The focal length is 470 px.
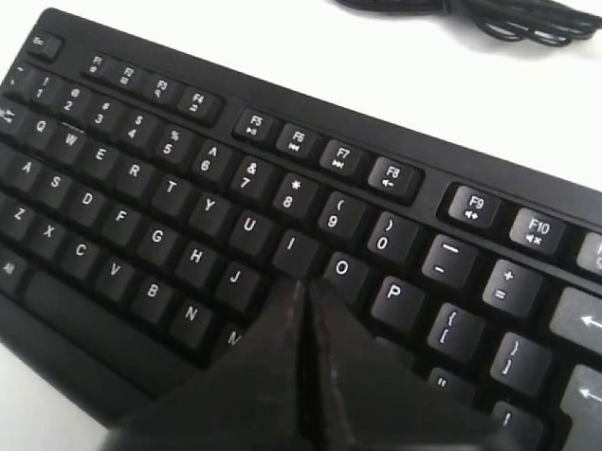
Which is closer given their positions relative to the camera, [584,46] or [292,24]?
[584,46]

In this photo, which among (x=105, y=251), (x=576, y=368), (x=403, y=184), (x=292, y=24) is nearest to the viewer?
(x=576, y=368)

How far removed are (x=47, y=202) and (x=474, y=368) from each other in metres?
0.178

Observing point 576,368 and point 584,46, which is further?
point 584,46

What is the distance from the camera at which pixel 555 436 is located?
0.436ft

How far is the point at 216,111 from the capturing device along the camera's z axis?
0.623 feet

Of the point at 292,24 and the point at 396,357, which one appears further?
the point at 292,24

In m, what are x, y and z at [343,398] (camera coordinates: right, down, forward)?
(0.006, 0.023, 0.064)

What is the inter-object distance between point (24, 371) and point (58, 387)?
0.090 feet

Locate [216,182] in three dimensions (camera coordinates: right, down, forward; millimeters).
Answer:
(-33, -17, 180)

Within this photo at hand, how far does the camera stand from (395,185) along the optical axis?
0.160m

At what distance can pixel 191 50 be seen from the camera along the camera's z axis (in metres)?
0.225

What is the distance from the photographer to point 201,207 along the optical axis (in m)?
0.179

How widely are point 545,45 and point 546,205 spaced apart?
0.242 ft

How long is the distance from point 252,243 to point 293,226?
1.6 cm

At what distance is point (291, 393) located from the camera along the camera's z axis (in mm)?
66

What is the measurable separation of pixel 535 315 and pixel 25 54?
249 mm

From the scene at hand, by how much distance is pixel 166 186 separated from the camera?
0.186m

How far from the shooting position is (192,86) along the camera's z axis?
0.642 ft

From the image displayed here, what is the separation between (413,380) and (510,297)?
0.084m

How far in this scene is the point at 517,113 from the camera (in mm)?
178

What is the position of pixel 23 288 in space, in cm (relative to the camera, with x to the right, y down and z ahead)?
(-11.6, 2.6, 19.8)

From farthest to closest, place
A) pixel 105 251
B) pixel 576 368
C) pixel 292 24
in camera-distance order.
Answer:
pixel 292 24 > pixel 105 251 > pixel 576 368
